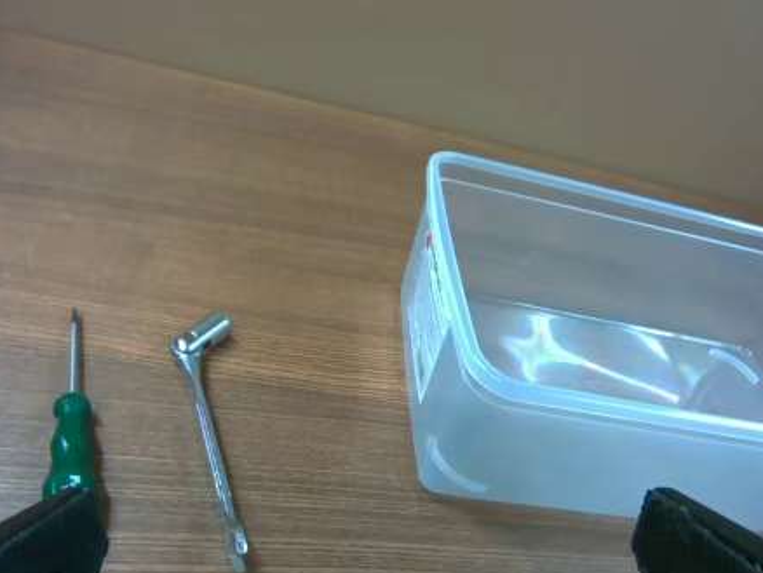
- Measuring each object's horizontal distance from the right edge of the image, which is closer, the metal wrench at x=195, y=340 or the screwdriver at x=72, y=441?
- the metal wrench
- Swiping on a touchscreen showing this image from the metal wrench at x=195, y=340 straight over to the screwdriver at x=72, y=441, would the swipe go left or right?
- left
